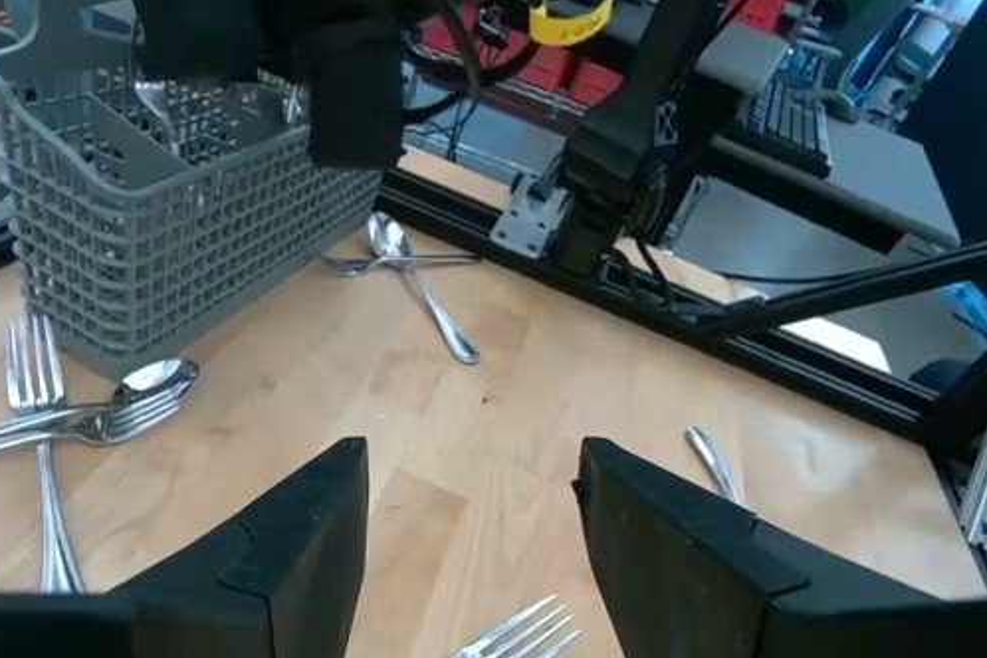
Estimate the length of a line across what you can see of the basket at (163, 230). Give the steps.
True size ≈ 20.7 cm
Edge pixels: (7, 50), (258, 296)
Apparent size = sqrt((258 - 7)^2 + (296 - 50)^2) = 351 px
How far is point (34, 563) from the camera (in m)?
0.30
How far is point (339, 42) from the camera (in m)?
0.28
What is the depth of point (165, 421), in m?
0.38
